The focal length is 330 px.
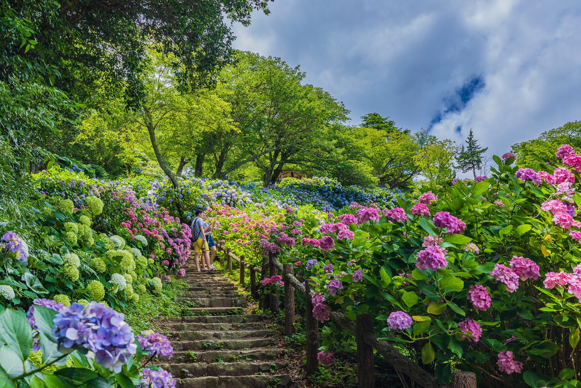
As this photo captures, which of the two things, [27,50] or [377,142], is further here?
[377,142]

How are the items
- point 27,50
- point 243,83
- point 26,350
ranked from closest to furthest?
point 26,350
point 27,50
point 243,83

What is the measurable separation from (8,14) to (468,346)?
537 centimetres

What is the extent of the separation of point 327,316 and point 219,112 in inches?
516

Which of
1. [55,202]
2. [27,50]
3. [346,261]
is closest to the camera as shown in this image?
[346,261]

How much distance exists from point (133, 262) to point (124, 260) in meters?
0.15

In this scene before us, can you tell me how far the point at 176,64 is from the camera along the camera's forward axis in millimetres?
8008

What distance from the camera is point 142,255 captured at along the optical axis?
16.8 ft

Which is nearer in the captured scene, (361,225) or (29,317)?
(29,317)

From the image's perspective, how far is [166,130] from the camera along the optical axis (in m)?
15.0

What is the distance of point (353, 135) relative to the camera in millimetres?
22125

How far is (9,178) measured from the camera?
2.97 meters

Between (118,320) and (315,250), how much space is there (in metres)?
3.61

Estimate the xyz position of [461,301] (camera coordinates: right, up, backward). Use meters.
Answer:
(1.01, -0.64, -1.95)

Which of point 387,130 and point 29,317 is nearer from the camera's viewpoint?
point 29,317

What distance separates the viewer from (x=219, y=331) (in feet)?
14.6

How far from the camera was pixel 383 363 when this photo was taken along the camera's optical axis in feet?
10.4

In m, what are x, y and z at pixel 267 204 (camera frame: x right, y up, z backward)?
(-0.91, -0.44, -13.20)

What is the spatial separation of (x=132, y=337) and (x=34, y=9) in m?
5.59

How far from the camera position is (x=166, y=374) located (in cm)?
102

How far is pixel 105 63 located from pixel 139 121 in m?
6.26

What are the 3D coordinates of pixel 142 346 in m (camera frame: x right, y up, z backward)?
(-0.53, -0.55, -1.18)

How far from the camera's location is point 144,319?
419 cm
